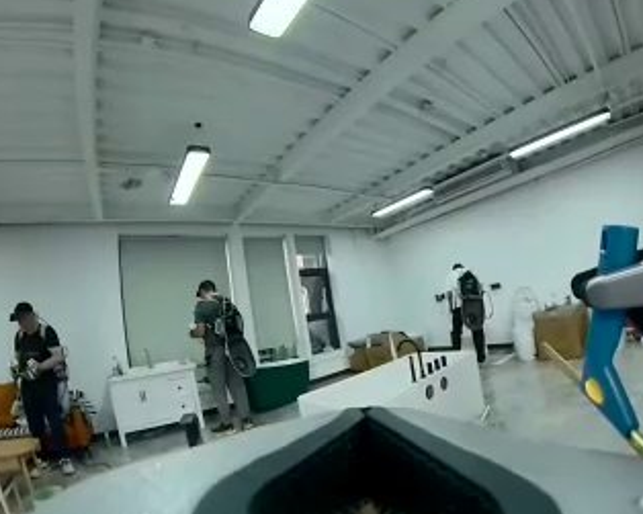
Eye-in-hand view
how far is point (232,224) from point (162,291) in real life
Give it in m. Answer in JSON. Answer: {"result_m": 1.45}
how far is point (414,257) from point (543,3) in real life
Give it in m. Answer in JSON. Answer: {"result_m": 4.65}
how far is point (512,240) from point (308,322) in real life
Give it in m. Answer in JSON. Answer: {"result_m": 3.60}
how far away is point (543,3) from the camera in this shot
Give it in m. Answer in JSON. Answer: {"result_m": 1.42}
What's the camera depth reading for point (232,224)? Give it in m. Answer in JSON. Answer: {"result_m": 4.80}
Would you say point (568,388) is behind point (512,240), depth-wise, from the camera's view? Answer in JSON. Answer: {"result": false}
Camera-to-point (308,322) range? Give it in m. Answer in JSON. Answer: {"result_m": 5.21}
